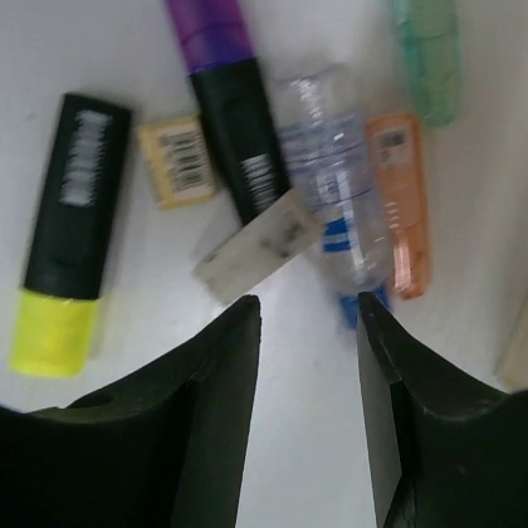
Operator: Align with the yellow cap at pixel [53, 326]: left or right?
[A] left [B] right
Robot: A
